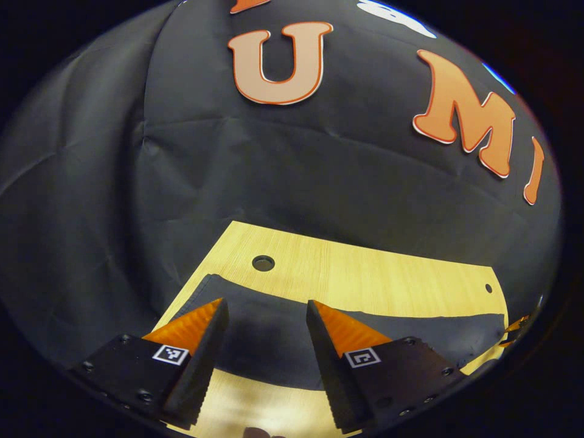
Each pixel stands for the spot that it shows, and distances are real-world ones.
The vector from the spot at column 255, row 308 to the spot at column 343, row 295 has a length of 21.3 cm.
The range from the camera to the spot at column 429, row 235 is 48.9 cm.
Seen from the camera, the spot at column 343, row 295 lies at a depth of 43.3 cm.
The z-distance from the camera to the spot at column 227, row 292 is 39.2 cm.
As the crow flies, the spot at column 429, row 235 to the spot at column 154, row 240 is 97.5 cm.
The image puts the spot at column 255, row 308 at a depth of 36.8 cm.
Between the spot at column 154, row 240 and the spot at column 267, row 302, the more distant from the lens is the spot at column 154, row 240.
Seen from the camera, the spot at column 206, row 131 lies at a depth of 43.8 cm.
